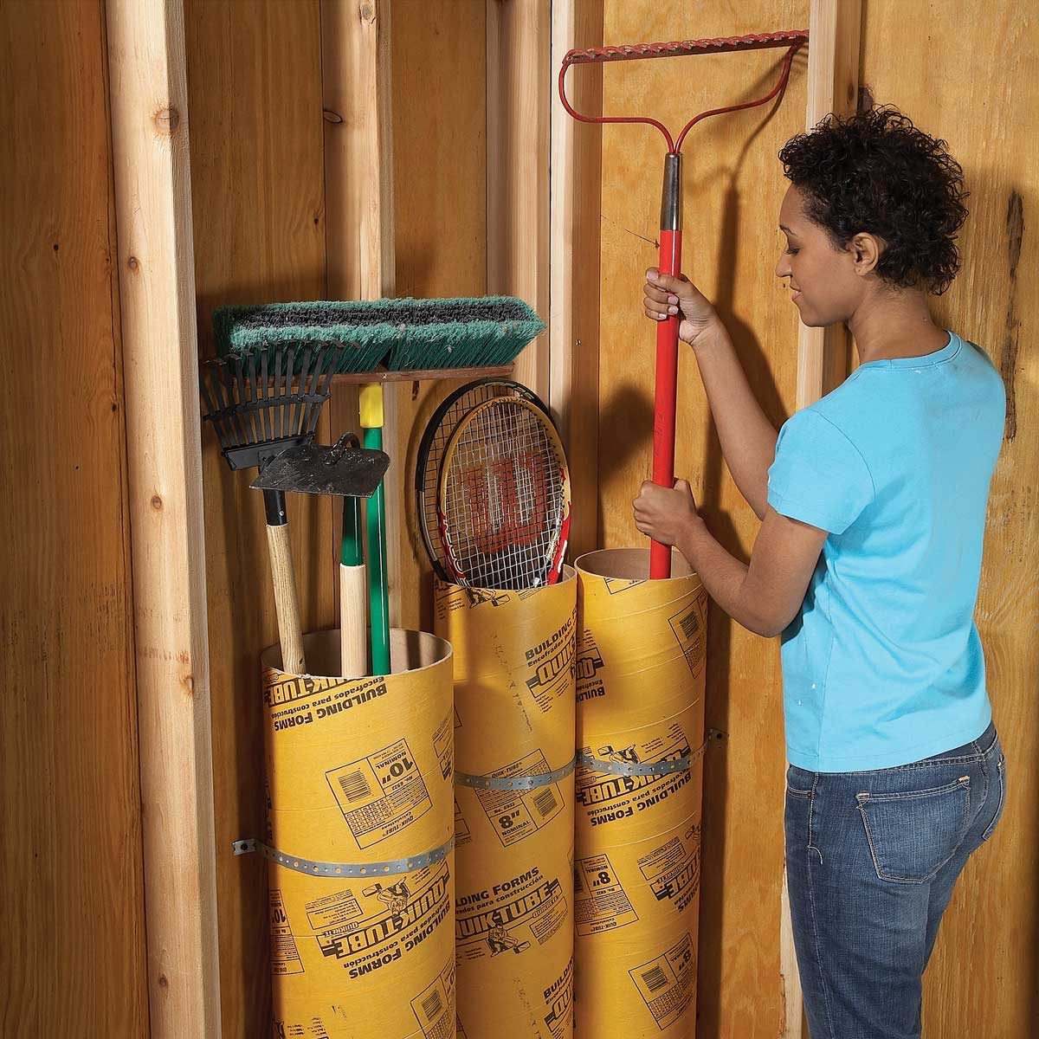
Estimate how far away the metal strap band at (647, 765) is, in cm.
171.5
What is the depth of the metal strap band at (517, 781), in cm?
159.6
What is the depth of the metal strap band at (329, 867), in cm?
133.1
